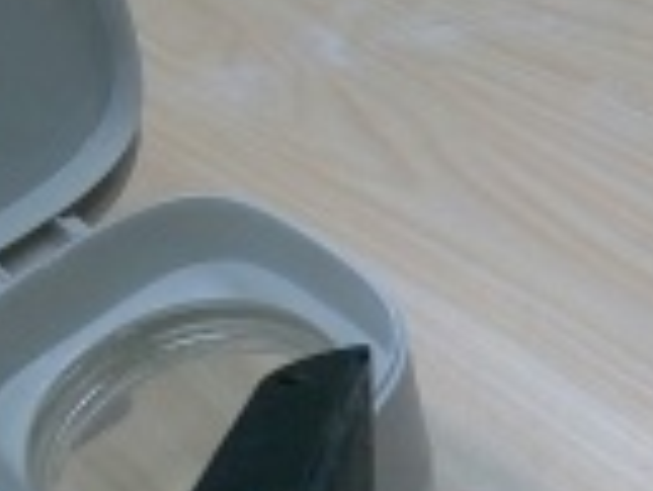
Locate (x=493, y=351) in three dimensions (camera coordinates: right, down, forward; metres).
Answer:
(0.049, 0.031, 0.319)

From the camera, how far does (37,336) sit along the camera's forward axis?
0.730 ft

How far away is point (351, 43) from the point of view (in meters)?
0.45

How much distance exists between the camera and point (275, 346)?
0.23m

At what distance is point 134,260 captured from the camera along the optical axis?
9.04 inches

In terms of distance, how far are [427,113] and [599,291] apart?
10.8 centimetres

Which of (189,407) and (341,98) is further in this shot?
(341,98)

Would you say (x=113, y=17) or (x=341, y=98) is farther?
(x=341, y=98)

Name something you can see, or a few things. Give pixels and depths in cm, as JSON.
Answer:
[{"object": "jar", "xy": [174, 422], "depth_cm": 24.1}]

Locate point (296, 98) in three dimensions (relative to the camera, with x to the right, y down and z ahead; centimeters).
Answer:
(-0.9, -5.4, 42.4)

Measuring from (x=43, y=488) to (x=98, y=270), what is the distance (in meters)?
0.04

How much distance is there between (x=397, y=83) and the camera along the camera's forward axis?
422 mm

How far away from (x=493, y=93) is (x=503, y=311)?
0.11m

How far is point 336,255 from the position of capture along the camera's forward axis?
0.681 feet

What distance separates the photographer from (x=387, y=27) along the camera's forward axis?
17.76 inches

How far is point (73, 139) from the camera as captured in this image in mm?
230
